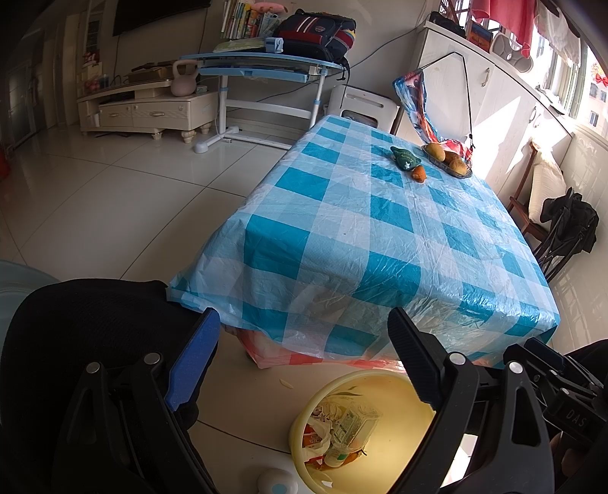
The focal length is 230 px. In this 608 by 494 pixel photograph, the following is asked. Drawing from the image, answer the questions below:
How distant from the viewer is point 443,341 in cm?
22.9

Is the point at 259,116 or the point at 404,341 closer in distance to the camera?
the point at 404,341

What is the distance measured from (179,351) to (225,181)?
3.418 ft

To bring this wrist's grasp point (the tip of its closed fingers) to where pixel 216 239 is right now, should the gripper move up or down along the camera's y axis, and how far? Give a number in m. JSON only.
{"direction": "up", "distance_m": 0.042}

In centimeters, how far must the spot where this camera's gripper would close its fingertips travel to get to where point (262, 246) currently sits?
9.0

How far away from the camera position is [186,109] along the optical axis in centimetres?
107.3

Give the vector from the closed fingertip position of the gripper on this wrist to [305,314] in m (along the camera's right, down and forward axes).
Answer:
(0.003, 0.040, 0.119)

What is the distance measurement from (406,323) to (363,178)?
0.846 feet

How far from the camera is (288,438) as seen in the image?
379 millimetres

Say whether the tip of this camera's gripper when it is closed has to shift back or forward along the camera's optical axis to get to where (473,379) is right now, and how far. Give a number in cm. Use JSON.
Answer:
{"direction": "back", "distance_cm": 7.9}

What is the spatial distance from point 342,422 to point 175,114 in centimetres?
161.4

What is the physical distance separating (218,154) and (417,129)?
1.076m

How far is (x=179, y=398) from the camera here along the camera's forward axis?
6.0cm

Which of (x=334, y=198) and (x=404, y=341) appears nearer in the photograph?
(x=404, y=341)

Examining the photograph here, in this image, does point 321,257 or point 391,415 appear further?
point 391,415

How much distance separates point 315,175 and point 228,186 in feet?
2.628

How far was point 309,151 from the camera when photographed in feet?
1.119

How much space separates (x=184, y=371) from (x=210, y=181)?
41.30 inches

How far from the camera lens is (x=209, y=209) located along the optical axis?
33.66 inches

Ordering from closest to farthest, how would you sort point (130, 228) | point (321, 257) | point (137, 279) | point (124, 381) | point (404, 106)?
point (124, 381), point (321, 257), point (137, 279), point (130, 228), point (404, 106)

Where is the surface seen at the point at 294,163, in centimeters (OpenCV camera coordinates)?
(-1.1, -11.1, 30.0)

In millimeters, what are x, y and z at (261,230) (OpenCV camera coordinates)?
(-36, -14, 202)

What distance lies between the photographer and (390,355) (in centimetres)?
27.2

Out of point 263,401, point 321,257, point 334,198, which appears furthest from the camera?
point 263,401

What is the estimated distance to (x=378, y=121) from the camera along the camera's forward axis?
104.9 cm

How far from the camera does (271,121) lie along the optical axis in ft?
4.635

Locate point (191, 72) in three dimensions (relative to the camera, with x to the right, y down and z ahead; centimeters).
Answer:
(-68.8, -108.0, 102.6)
